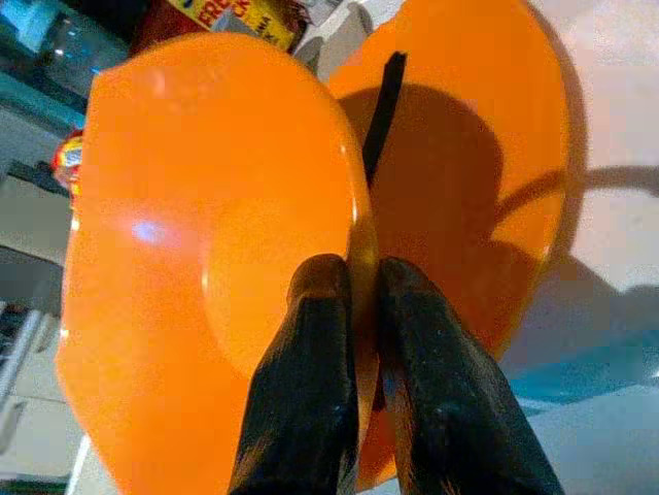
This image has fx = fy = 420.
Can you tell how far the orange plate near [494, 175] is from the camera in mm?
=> 140
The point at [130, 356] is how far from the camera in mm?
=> 222
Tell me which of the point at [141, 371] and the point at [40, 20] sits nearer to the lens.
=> point at [141, 371]
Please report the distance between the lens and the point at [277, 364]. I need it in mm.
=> 65
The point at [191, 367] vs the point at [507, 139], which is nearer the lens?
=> point at [507, 139]
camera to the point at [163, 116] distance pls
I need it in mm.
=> 190
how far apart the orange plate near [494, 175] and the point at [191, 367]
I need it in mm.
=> 169
